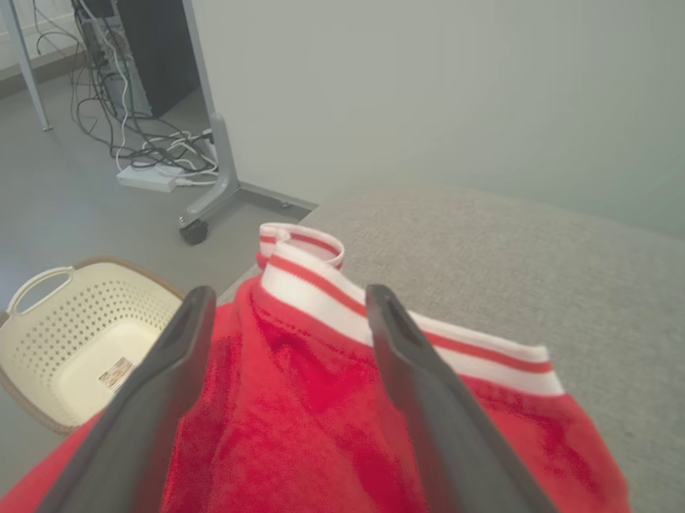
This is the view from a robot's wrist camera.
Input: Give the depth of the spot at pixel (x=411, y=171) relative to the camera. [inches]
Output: 26.5 inches.
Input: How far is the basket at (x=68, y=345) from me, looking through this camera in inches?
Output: 22.9 inches.
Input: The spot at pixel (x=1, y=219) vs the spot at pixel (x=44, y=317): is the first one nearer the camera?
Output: No.
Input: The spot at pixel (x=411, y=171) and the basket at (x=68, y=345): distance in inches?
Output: 25.6 inches.
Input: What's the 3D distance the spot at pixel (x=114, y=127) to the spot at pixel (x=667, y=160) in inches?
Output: 59.3 inches.
